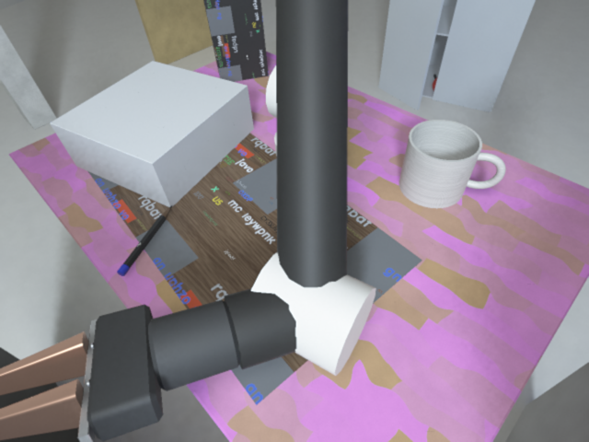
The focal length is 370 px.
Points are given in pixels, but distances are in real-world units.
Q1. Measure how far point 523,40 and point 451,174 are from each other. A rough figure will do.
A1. 227 centimeters

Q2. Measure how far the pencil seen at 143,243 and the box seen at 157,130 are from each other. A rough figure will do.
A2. 16 centimeters

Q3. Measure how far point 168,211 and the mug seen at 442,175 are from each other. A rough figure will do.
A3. 36 centimeters

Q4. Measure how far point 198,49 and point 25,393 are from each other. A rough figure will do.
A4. 203 centimeters

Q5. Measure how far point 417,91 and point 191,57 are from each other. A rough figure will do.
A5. 133 centimeters

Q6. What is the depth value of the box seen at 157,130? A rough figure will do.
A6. 50 centimeters

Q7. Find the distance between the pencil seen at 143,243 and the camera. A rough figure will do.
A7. 46 centimeters

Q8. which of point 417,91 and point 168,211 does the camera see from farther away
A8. Point 417,91

